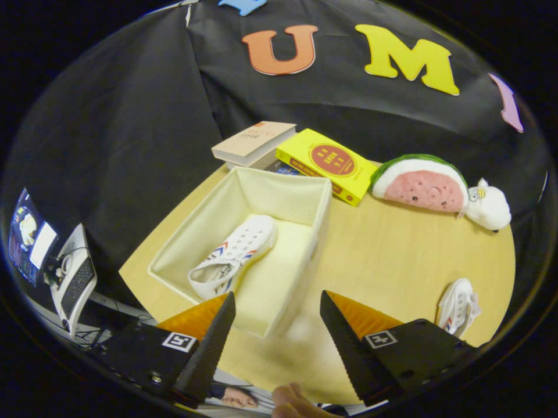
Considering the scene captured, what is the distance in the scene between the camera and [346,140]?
696 millimetres

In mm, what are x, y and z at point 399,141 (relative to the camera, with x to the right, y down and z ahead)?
(471, -308, 579)

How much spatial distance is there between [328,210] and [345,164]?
0.874 feet

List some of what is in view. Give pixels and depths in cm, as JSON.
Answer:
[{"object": "beige book", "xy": [253, 141], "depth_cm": 56.1}, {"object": "watermelon-slice plush", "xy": [419, 183], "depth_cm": 36.0}, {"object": "yellow book", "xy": [327, 165], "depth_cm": 46.9}, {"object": "round pale wooden table", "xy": [397, 261], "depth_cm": 31.7}, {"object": "open cream fabric storage box", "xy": [305, 200], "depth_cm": 34.4}]

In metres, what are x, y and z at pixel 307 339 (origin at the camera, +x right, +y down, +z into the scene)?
(0.046, 0.250, 0.234)

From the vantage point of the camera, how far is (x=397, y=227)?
1.246 feet

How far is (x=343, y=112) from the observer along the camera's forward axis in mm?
609

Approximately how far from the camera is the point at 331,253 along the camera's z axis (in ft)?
1.180

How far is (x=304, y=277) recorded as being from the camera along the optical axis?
22.2 cm

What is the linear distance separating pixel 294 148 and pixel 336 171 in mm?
136

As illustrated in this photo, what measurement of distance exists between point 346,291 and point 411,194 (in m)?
0.318

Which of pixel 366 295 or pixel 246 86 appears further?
pixel 246 86

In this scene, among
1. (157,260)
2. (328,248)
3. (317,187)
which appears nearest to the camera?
(157,260)

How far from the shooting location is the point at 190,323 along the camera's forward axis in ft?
0.276

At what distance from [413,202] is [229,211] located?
455mm

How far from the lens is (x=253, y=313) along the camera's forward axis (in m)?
0.277

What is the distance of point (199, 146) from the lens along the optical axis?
0.862m

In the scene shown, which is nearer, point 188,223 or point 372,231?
point 188,223
